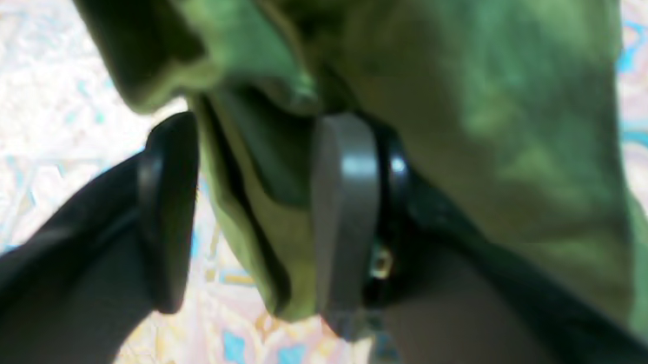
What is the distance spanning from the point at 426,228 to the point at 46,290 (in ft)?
0.20

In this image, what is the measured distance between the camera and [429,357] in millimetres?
84

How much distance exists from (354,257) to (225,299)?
0.18m

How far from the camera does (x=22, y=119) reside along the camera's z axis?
39.4 cm

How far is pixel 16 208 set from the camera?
0.34 meters

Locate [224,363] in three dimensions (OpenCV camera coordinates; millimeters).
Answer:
(-52, 93, 240)

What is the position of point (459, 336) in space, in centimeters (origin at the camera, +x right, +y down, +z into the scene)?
(2.0, 2.4, 7.6)

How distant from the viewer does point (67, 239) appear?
7.1cm

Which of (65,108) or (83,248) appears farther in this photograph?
(65,108)

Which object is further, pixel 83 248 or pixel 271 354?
pixel 271 354

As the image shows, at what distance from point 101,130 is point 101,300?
0.31 meters

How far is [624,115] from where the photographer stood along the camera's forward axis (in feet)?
0.78

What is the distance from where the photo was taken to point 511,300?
0.07 m

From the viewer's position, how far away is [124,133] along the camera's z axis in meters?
0.34

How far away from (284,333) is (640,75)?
0.21 metres

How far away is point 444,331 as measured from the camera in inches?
3.12

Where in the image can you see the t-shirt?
[445, 29]

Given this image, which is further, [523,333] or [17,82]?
[17,82]
